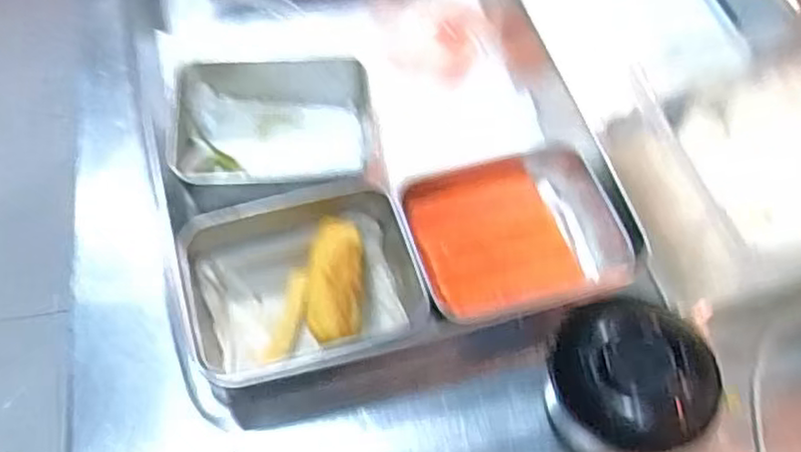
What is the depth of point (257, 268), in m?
0.404
